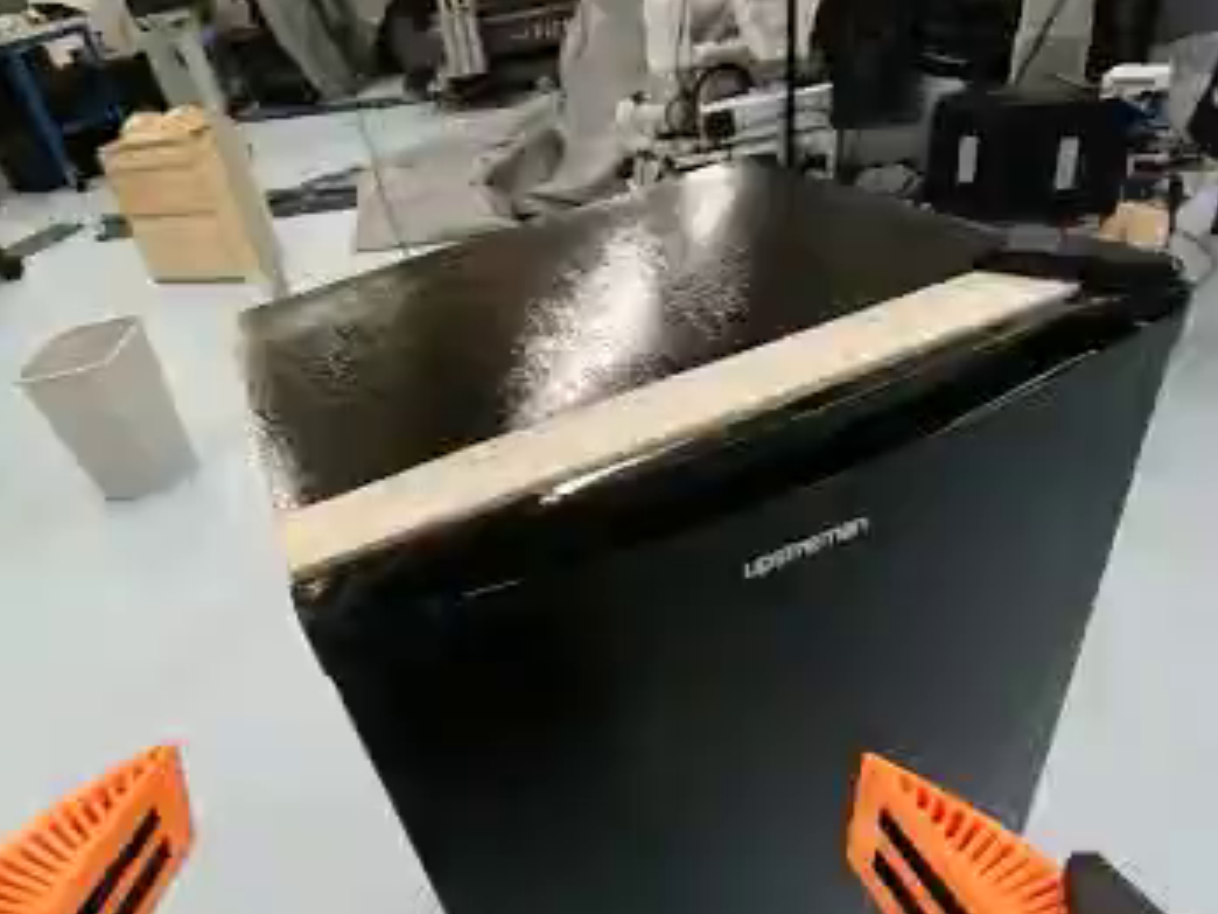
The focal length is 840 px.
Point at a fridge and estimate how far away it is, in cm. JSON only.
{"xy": [743, 730], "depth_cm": 48.3}
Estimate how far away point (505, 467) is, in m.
0.401
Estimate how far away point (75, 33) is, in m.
5.477
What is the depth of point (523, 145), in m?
3.730
